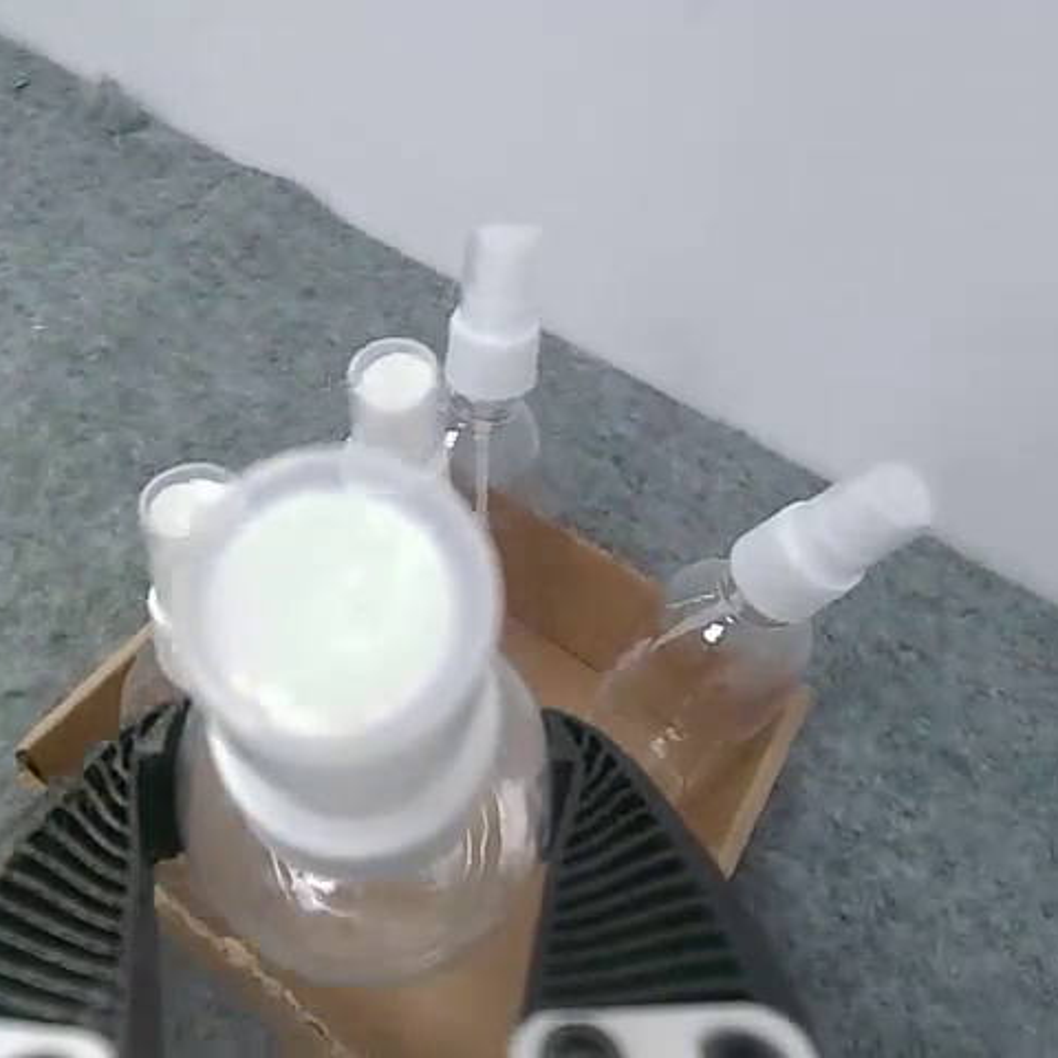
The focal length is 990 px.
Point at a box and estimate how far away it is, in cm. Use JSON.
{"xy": [578, 607], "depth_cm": 32.3}
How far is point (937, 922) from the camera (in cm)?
30.1
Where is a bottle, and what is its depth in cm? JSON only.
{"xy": [706, 682], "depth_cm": 26.0}
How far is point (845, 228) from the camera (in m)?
0.350
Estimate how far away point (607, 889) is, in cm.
9.4
